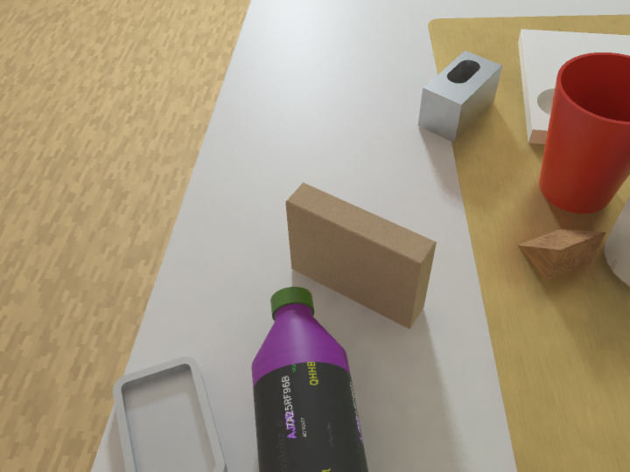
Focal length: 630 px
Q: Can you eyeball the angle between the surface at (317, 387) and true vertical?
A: Approx. 76 degrees.
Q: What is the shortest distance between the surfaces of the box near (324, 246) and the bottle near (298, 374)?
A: Approx. 31 mm.
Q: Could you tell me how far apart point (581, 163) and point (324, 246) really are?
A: Approx. 212 mm.
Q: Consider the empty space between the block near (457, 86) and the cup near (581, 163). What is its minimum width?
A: Approx. 77 mm.
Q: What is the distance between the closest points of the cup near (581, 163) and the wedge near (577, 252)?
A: Approx. 23 mm.
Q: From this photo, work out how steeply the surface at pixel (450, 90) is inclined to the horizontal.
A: Approx. 0 degrees.
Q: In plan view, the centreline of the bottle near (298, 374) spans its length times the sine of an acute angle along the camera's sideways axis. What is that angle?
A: Approx. 6 degrees.
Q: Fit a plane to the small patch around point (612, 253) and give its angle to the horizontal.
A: Approx. 90 degrees.
